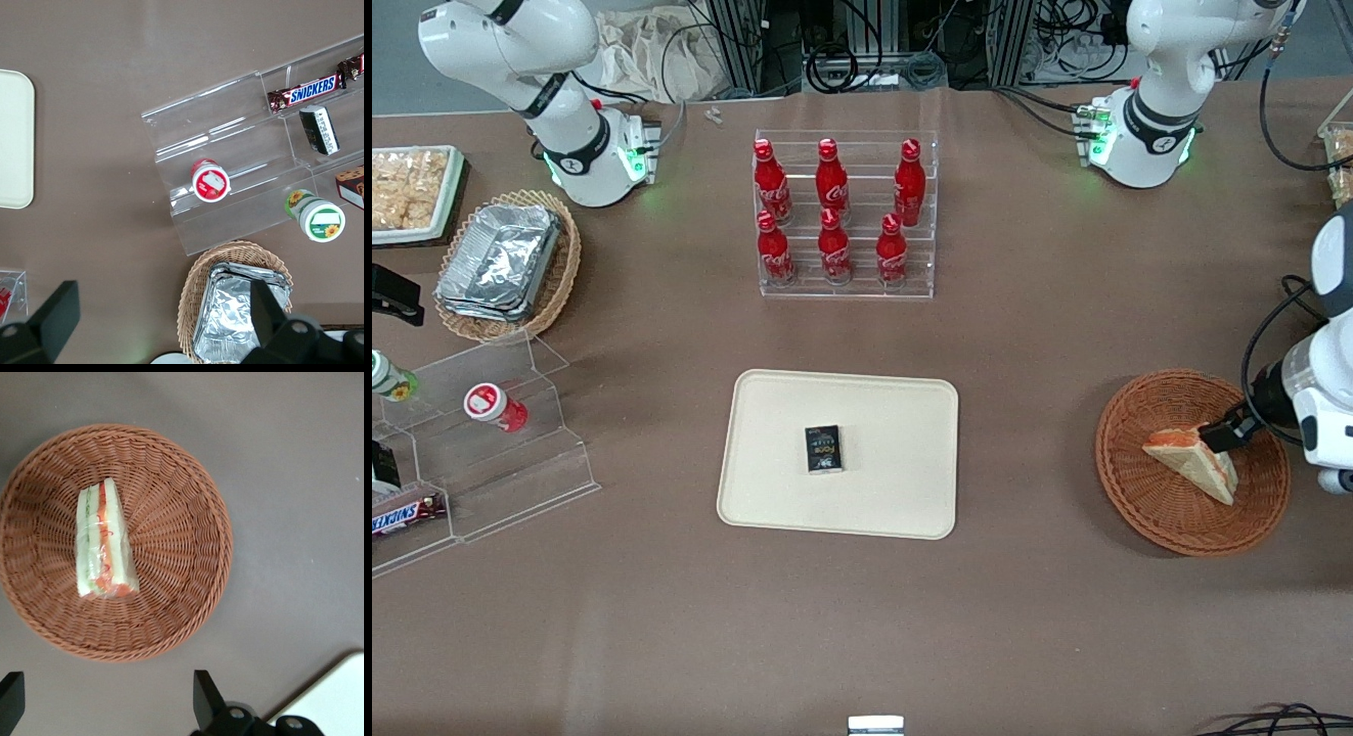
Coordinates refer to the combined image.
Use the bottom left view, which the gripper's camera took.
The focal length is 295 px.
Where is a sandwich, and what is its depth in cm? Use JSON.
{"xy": [103, 541], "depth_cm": 30.8}
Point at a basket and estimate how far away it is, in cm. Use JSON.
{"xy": [186, 622], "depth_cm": 37.6}
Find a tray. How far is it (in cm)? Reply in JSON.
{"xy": [345, 694], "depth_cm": 44.4}
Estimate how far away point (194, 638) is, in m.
0.436
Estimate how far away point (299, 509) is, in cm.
39.5
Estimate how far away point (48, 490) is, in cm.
38.1
